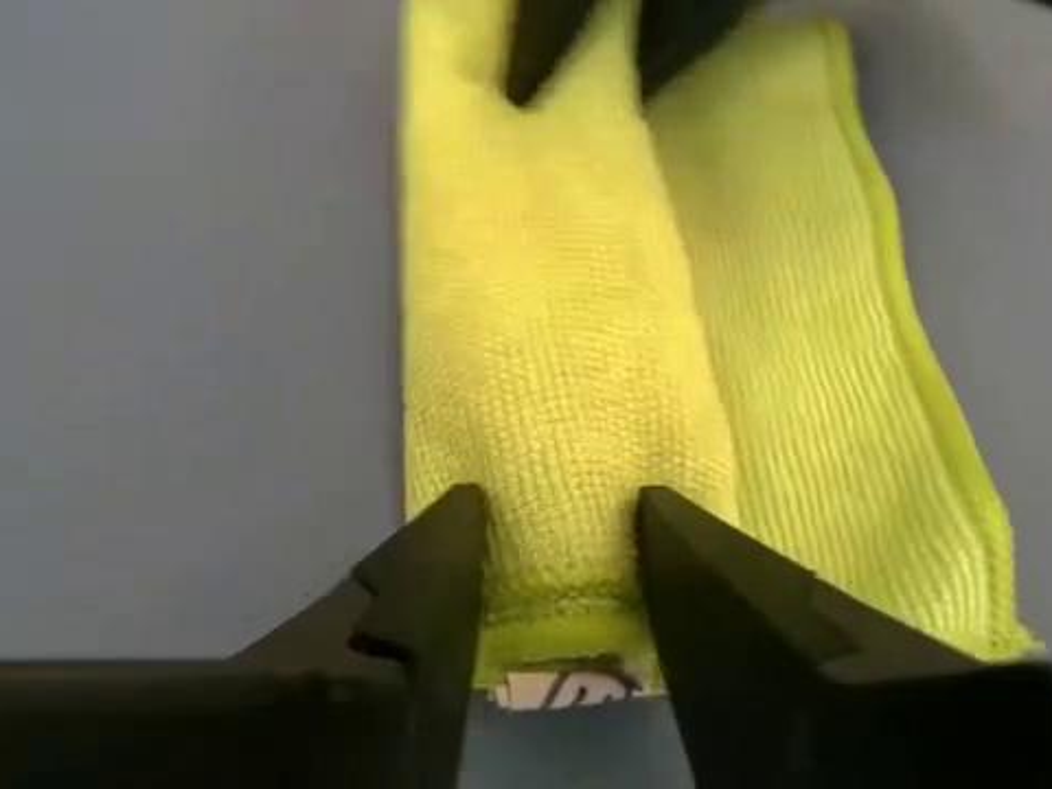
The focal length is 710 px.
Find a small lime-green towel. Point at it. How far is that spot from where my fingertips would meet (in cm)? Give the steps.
Where the fingertips would meet: pixel (552, 520), depth ≈ 10.9 cm
Small lime-green towel: pixel (662, 336), depth ≈ 12.8 cm
Forward = object depth - fingertip depth = 12.8 - 10.9 = 1.9 cm
Right of the fingertips ≈ 2.2 cm
Down from the fingertips ≈ -3.0 cm
Total distance = sqrt(forward^2 + right^2 + down^2) = sqrt(1.9^2 + 2.2^2 + (-3.0)^2) = 4.2 cm
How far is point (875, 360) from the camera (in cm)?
13.8
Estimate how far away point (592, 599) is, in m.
0.111
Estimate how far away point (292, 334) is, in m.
0.138
